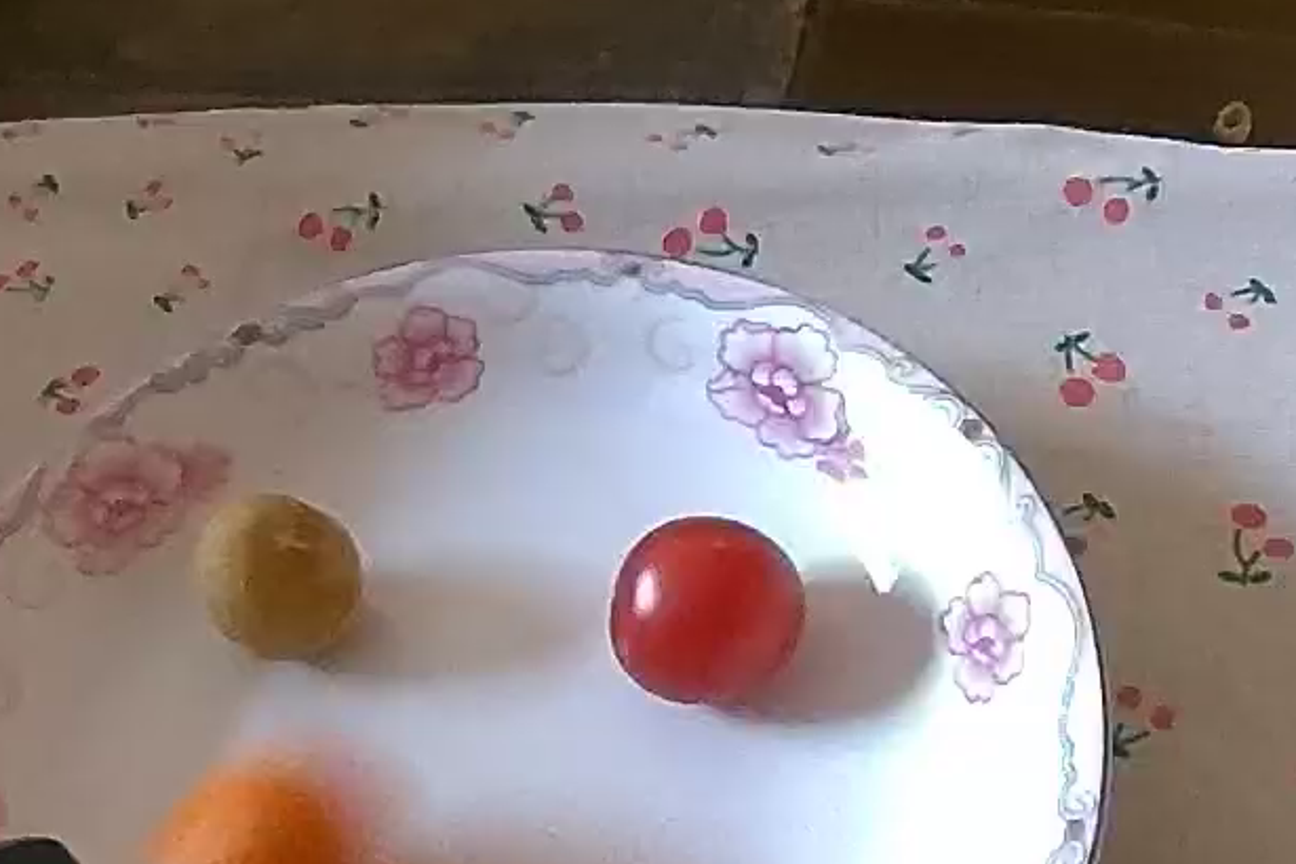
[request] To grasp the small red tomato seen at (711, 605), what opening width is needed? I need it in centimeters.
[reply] about 2.8 cm
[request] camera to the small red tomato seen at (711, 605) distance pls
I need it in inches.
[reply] about 9.0 in
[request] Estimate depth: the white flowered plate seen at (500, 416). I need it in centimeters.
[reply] about 27.4 cm
